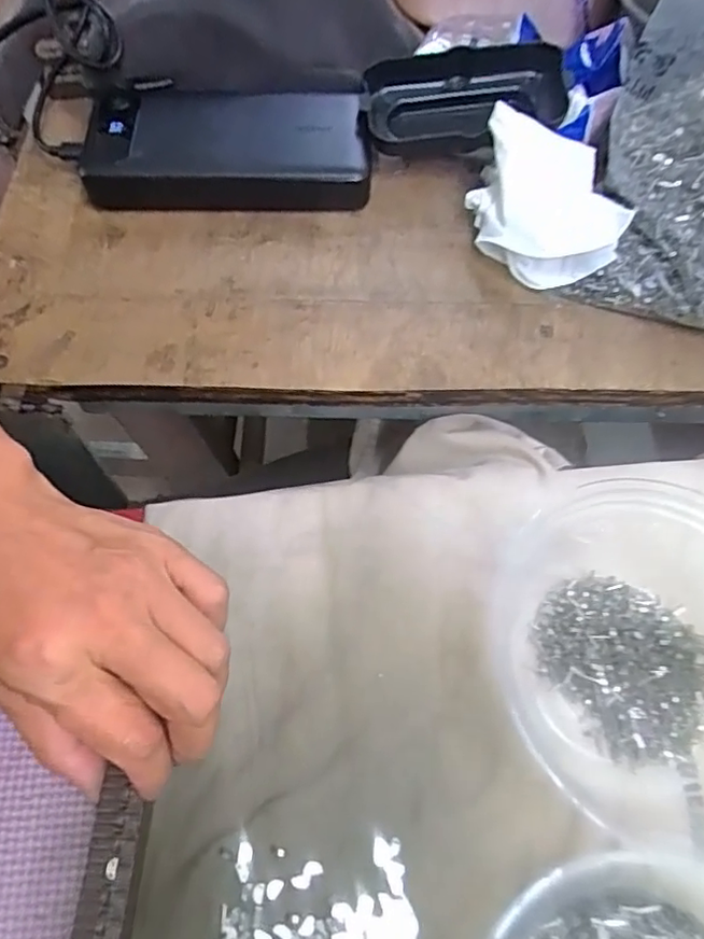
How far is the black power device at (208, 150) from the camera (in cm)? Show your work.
Edge pixels: (82, 150), (369, 150)
Physical size ≈ 16.2 cm
Size in pixels = 369 − 82 = 287 px
Focal length ≈ 640 px
Distance = focal length × physical size ÷ size in pixels = 640 × 16.2 ÷ 287 = 36.1 cm
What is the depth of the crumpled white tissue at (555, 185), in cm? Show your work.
Edge pixels: (469, 191), (610, 261)
Physical size ≈ 8.2 cm
Size in pixels = √((610 − 469)² + (261 − 191)²) = 157 px
Distance = focal length × physical size ÷ size in pixels = 640 × 8.2 ÷ 157 = 33.4 cm
